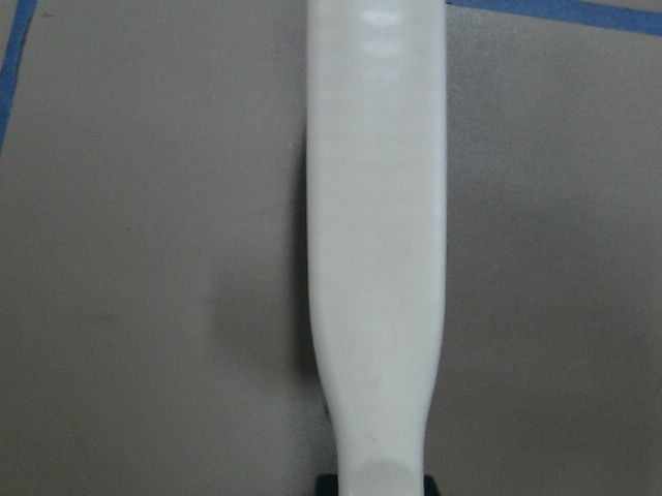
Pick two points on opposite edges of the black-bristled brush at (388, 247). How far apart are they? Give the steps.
Physical size ≈ 3.6 cm
Opposite edges: (307, 247), (445, 247)
Apparent size = 445 − 307 = 138 px
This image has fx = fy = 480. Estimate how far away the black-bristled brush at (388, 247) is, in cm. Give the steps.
Depth = focal length × physical size ÷ apparent size = 480 × 3.6 ÷ 138 = 12.5 cm
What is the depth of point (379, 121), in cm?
12.0
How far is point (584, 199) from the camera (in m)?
0.20
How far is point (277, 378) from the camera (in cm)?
21.0
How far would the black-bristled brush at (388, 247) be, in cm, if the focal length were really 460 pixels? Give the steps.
Depth = focal length × physical size ÷ apparent size = 460 × 3.6 ÷ 138 = 12.0 cm
